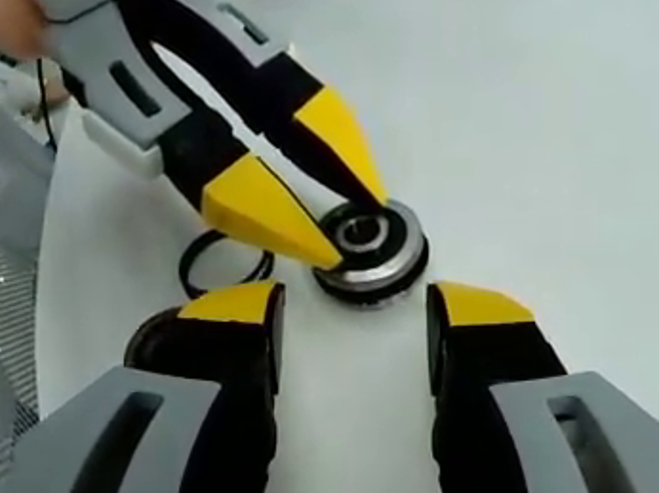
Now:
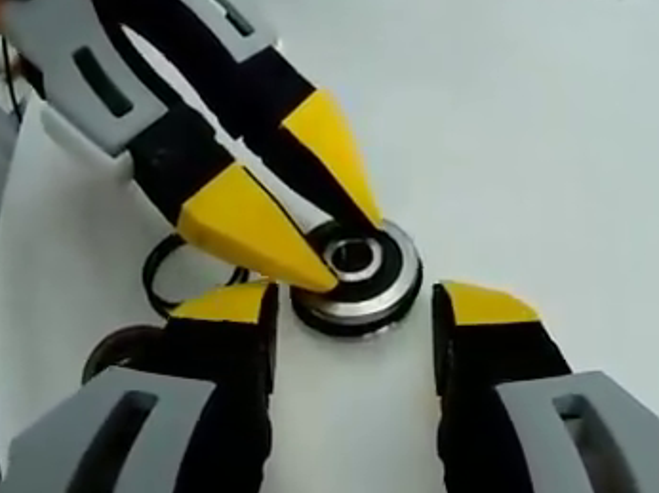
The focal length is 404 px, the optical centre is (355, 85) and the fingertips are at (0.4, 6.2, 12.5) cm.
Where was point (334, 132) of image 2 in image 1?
[342, 123]
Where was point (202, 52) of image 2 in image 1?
[223, 60]
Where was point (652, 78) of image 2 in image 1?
[652, 55]
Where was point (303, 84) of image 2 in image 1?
[313, 82]
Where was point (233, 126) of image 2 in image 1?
[253, 122]
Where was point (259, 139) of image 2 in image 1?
[276, 132]
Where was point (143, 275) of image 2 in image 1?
[179, 270]
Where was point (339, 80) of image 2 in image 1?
[352, 84]
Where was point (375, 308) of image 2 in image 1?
[382, 273]
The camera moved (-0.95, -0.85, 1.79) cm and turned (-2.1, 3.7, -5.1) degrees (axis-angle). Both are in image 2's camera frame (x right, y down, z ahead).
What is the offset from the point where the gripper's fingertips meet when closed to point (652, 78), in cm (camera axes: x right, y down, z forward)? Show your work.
Same point in image 1: (652, 55)
Lens distortion: significant, but it mostly cancels in the depth
Without the rotation = (652, 55) rotated by (2.1, -3.7, 5.1) degrees = (616, 66)
Shift in x = 616 - 652 = -36 px
Pixels from centre = 616 - 355 = 261 px
Depth = (focal length * move right - pixels from centre * move ahead) / shift = (404 * (-0.95) - 261 * 1.79) / (-36) = (-383.8 - 467.19) / (-36) = -850.99 / (-36) = 23.6 cm
Right of the camera ~ 21.6 cm
Down from the camera ~ -0.5 cm
Offset = (right, down, depth) - fingertips = (21.6, -0.5, 23.6) - (0.4, 6.2, 12.5) = (21.2, -6.7, 11.1) cm
Would closing now pinch that exact spot? no
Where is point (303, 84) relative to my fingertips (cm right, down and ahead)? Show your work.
Same point in image 1: (313, 82)
Lens distortion: small
Without the rotation = (313, 82) rotated by (2.1, -3.7, 5.1) degrees = (287, 62)
Shift in y = 62 - 84 = -22 px
Pixels from centre = 62 - 85 = -23 px
Depth = (focal length * move down - pixels from centre * move ahead) / shift = (404 * (-0.85) - (-23) * 1.79) / (-22) = (-343.4 - (-41.17)) / (-22) = -302.23 / (-22) = 13.7 cm
Right of the camera = (x - centre x) * depth / focal length = (303 - 355) * 13.7 / 404 = -1.8 cm
Down from the camera = (y - centre y) * depth / focal length = (84 - 85) * 13.7 / 404 = 0.0 cm
Offset = (right, down, depth) - fingertips = (-1.8, 0.0, 13.7) - (0.4, 6.2, 12.5) = (-2.2, -6.2, 1.2) cm
Would closing now pinch that exact spot? no
